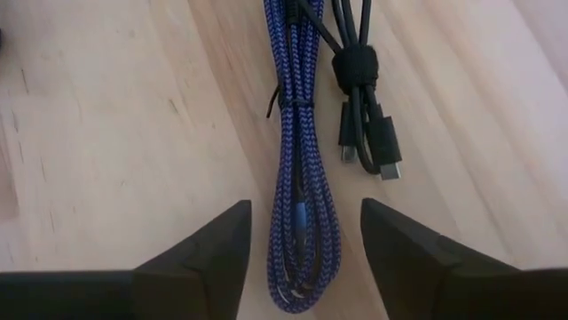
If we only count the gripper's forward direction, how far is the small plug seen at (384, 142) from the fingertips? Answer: It's 2 cm.
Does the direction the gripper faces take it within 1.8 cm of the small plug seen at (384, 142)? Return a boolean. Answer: False
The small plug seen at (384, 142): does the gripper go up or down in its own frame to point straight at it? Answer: It's up.
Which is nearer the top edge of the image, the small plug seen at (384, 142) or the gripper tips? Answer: The small plug seen at (384, 142) is closer to the top edge than the gripper tips.
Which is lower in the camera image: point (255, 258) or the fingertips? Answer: Point (255, 258) is lower in the camera image.
